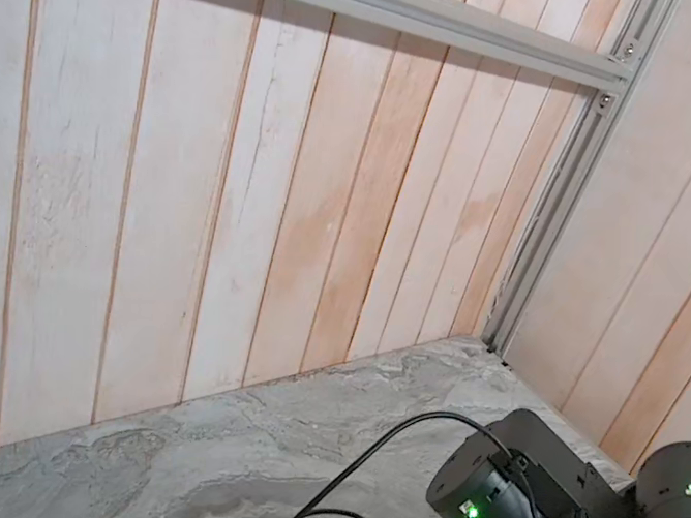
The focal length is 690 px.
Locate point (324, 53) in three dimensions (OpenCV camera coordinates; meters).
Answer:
(-0.009, -0.151, 0.588)

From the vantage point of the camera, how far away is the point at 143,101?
519 millimetres

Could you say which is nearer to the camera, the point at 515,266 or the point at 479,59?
the point at 479,59

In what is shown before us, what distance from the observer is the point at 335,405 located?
0.72 m

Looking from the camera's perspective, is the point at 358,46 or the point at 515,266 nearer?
the point at 358,46

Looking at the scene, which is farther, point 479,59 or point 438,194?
point 438,194

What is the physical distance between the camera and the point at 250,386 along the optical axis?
70.9 cm

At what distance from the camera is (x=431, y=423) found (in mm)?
737

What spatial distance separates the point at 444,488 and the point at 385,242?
42.0 centimetres

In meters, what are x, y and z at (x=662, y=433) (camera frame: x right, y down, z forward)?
(0.405, 0.209, 0.811)

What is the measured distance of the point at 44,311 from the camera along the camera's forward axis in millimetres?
546

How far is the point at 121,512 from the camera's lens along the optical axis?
0.55 metres

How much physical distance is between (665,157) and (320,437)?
1.681 feet

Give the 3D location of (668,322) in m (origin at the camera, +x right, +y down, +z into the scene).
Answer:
(0.404, 0.073, 0.801)

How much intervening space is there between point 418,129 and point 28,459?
41.5 centimetres

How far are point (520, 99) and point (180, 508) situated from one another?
0.51 meters

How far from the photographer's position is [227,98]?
0.56 m

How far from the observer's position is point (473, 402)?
2.606 feet

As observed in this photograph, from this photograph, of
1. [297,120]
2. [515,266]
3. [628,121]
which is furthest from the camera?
[515,266]

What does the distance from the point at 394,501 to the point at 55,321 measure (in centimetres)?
30.2

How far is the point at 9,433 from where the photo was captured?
1.883ft

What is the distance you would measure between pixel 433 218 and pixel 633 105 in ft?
0.98

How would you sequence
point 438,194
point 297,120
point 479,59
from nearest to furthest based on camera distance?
point 297,120, point 479,59, point 438,194
